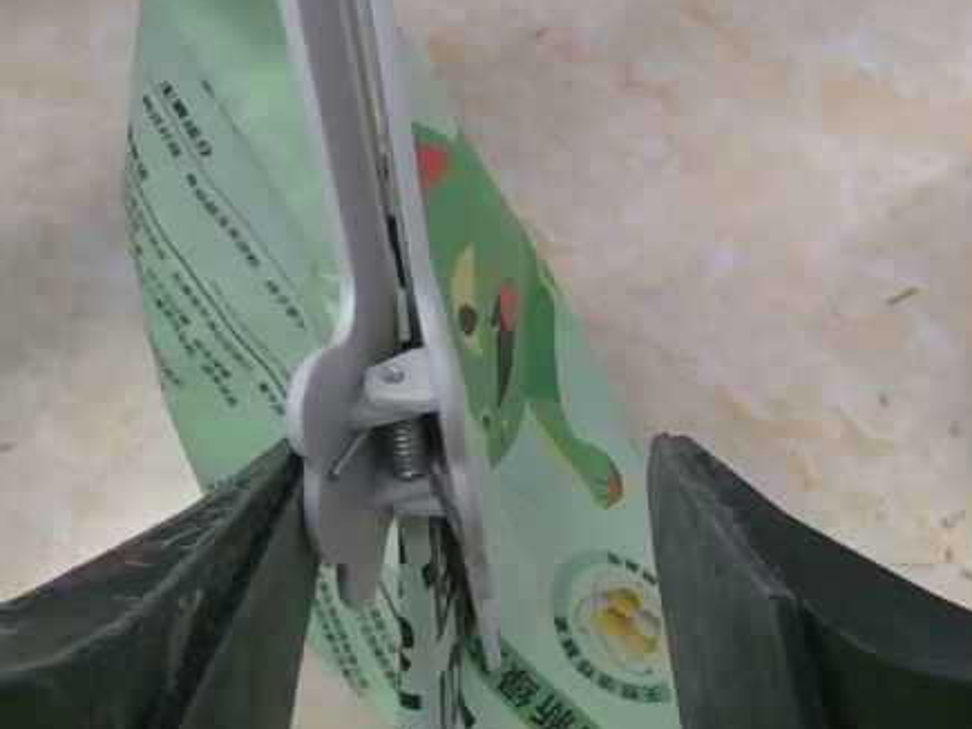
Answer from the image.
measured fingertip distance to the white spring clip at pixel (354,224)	44 millimeters
